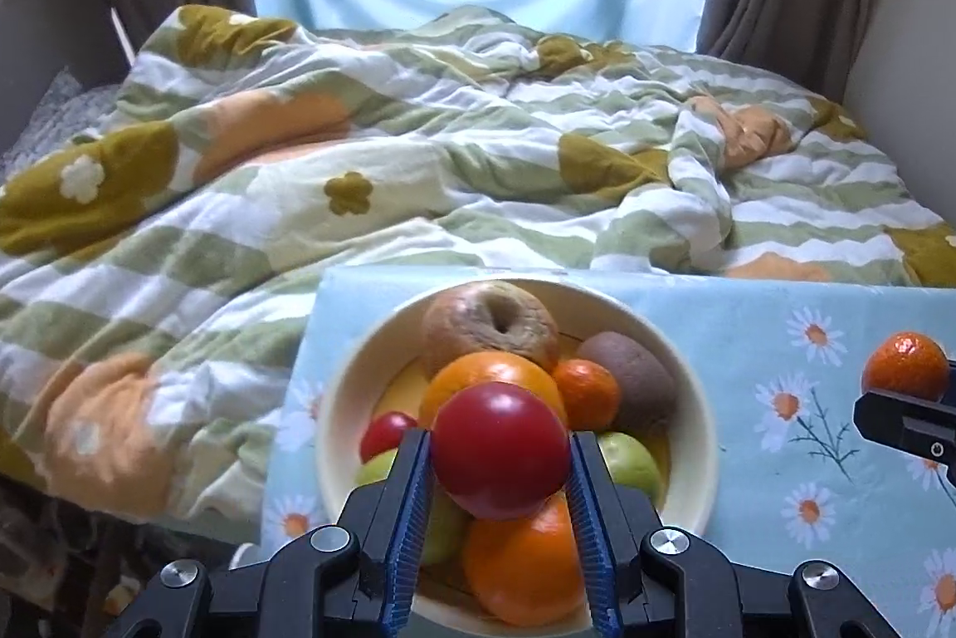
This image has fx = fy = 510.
Prompt: From the viewpoint of someone looking out from the camera, is the green apple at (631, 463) on their right or left?
A) left
B) right
Response: B

Prompt: Which direction of camera yaw, right or left, would take the green apple farther from the middle of the image?
A) left
B) right
Response: A

Prompt: Does the small red tomato at (497, 441) fail to be nearer the lens than the green apple?
A) yes
B) no
Response: B

Prompt: Which has less clearance from the photo's bottom edge, the green apple or the large orange at (488, 365)?
A) the green apple
B) the large orange
Response: A

